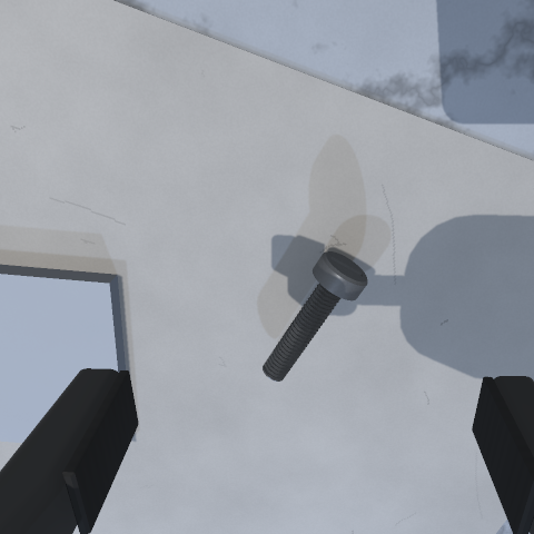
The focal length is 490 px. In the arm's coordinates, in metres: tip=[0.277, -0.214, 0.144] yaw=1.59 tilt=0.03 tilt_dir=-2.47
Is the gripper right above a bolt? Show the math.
Bolt: pixel (334, 285)
Going straight down, the gripper lands at: (313, 231)
Offset right in the image: about 0.007 m
Offset up in the image: about -0.012 m
Image right, in the arm's axes = (cos(yaw), sin(yaw)) = (cos(1.59), sin(1.59)) = (-0.019, 1.000)
Image up, in the arm's axes = (-sin(yaw), cos(yaw)) = (-1.000, -0.019)
Move = offset right * image right + offset up * image up = 0.007 * (-0.019, 1.000) + (-0.012) * (-1.000, -0.019) = (0.012, 0.007) m
Goal = tip + move = (0.277, -0.214) + (0.012, 0.007) = (0.289, -0.207) m
Length of the move = sqrt(0.012^2 + 0.007^2) = 0.014 m
Lined up (within 0.02 m)? 0.014 < 0.02, so yes
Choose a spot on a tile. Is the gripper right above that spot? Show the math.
Tile: pixel (27, 343)
Going straight down, the gripper lands at: (313, 231)
Offset right in the image: about -0.111 m
Offset up in the image: about -0.047 m
Image right, in the arm's axes = (cos(yaw), sin(yaw)) = (cos(1.59), sin(1.59)) = (-0.019, 1.000)
Image up, in the arm's axes = (-sin(yaw), cos(yaw)) = (-1.000, -0.019)
Move = offset right * image right + offset up * image up = -0.111 * (-0.019, 1.000) + (-0.047) * (-1.000, -0.019) = (0.049, -0.110) m
Goal = tip + move = (0.277, -0.214) + (0.049, -0.110) = (0.326, -0.324) m
Length of the move = sqrt(0.049^2 + (-0.110)^2) = 0.120 m
Lined up (within 0.02 m)? 0.120 >= 0.02, so no
